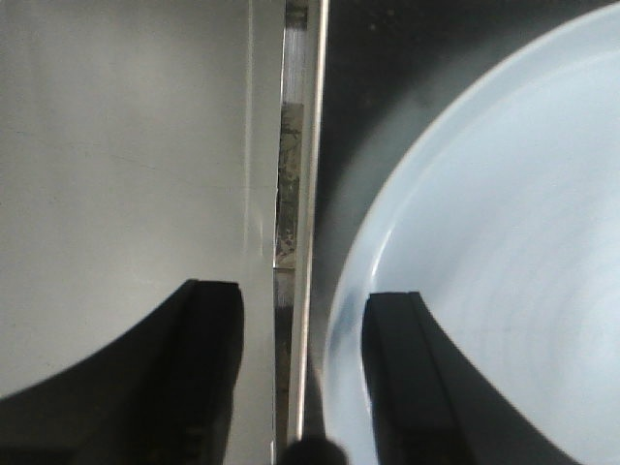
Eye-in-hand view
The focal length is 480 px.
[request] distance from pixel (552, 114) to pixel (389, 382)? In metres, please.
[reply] I'd say 0.089 m.
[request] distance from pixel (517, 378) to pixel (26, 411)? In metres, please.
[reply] I'd say 0.130 m.
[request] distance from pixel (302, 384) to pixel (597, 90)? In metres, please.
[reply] I'd say 0.113 m.
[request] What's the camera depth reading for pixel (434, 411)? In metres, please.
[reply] I'd estimate 0.075 m.
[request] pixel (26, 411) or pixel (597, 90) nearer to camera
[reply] That's pixel (26, 411).
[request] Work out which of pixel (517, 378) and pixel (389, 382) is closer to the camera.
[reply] Pretty sure it's pixel (389, 382).
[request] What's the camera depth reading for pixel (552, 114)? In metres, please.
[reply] Close to 0.129 m.
